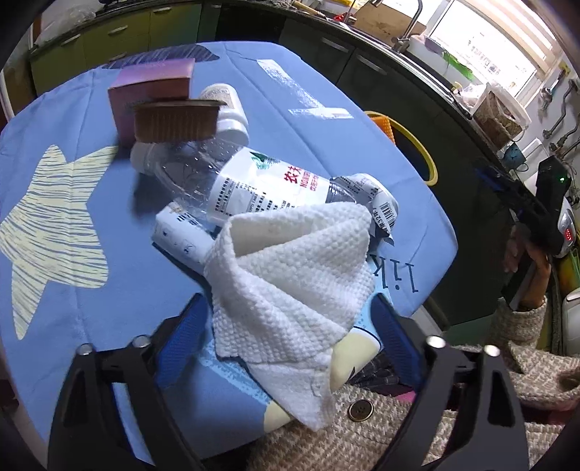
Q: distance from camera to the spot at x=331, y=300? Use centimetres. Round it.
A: About 12 cm.
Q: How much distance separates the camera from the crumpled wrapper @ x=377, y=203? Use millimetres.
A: About 176 mm.
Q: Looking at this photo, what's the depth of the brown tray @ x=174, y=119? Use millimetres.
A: About 111 mm.
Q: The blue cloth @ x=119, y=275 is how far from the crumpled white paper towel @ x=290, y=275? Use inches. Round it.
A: About 5 in.
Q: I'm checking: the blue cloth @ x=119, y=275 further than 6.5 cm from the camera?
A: Yes.
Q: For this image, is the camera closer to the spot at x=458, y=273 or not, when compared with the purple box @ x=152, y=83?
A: No.
